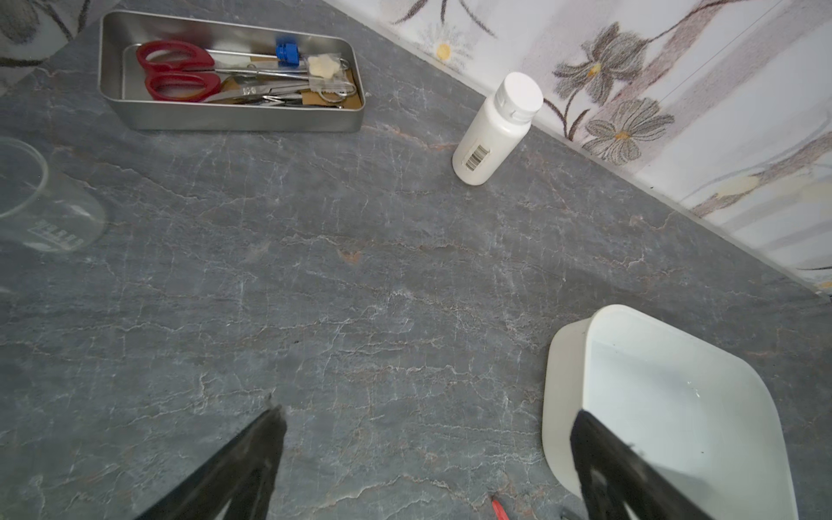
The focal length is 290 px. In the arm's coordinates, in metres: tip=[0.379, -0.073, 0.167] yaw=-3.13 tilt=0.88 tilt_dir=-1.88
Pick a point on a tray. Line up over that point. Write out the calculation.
Tray: at (232, 42)
Where the gripper would land: (354, 392)
Error right in the picture ≈ -0.138 m
Error up in the picture ≈ 0.292 m
Picture right, in the arm's axes = (cos(yaw), sin(yaw)) = (cos(-3.13), sin(-3.13)) = (-1.000, -0.012)
Picture up, in the arm's axes = (-sin(yaw), cos(yaw)) = (0.012, -1.000)
Move = error right · picture right + error up · picture up = -0.138 · (-1.000, -0.012) + 0.292 · (0.012, -1.000) = (0.142, -0.290) m
New position = tip + move = (0.379, -0.073) + (0.142, -0.290) = (0.521, -0.363) m
Distance to move = √(0.142² + (-0.290)²) = 0.323 m
Lined up before the move (within 0.02 m)? 0.323 ≥ 0.02, so no
